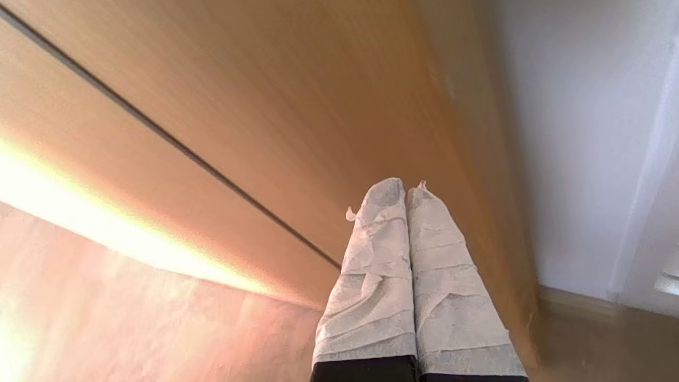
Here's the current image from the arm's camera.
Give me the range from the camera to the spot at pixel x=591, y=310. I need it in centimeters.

68cm

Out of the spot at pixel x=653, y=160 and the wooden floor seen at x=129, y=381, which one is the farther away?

the wooden floor seen at x=129, y=381

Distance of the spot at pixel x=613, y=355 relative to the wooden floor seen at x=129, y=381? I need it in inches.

36in

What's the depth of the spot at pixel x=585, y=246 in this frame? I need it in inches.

20in

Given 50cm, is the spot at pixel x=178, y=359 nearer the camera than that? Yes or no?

no

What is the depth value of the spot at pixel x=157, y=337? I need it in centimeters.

102cm

